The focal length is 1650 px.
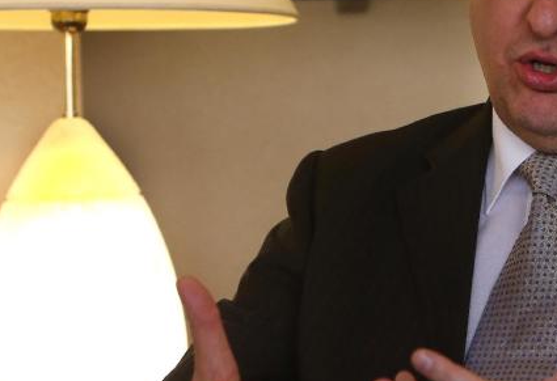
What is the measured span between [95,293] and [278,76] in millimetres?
944

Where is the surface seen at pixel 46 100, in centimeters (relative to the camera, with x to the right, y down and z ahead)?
(-38, -15, 276)

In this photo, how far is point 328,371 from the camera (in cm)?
185

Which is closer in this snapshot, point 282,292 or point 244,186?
point 282,292

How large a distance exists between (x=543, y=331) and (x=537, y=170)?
21 cm

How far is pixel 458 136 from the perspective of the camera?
200 cm

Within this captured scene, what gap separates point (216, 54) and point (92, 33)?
0.80 feet

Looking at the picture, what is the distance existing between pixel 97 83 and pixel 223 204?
13.4 inches

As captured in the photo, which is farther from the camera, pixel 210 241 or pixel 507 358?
pixel 210 241

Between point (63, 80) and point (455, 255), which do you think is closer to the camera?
point (455, 255)

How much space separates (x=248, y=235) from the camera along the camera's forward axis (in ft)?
10.6

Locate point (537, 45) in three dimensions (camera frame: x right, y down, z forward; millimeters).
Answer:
(286, -160, 1805)

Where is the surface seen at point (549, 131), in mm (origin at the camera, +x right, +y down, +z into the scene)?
(303, -66, 1830)

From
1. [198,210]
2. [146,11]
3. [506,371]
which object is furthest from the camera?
[198,210]

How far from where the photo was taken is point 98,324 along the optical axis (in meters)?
2.42

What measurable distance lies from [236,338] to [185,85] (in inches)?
52.3

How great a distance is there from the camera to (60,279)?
2410 millimetres

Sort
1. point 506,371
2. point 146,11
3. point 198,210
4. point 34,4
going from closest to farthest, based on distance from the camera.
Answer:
point 506,371 < point 34,4 < point 146,11 < point 198,210

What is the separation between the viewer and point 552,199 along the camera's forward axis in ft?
5.98

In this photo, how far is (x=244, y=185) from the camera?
10.6 ft

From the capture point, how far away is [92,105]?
10.3 feet

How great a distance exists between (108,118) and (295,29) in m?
0.41

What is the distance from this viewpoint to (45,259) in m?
2.41
